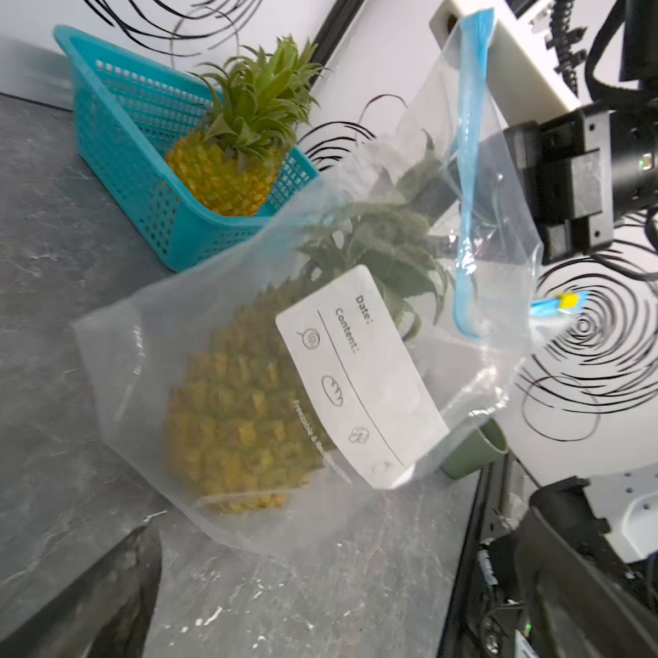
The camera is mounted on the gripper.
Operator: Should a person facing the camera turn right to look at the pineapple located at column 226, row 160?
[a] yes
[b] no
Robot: a
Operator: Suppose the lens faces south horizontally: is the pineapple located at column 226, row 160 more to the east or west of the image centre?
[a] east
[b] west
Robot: a
